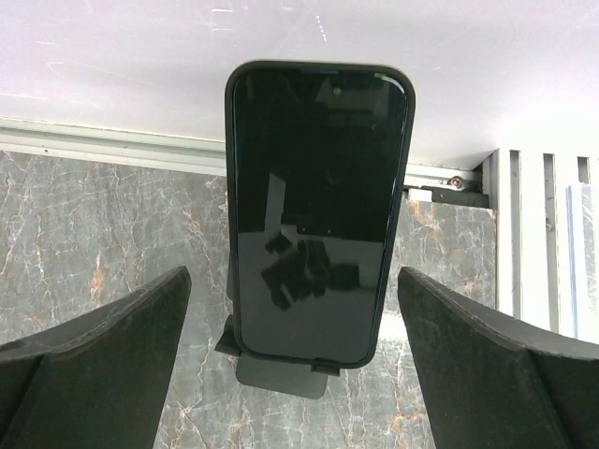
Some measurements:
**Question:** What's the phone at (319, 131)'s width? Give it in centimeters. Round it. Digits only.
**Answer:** 7

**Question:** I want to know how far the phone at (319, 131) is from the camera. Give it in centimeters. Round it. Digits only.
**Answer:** 15

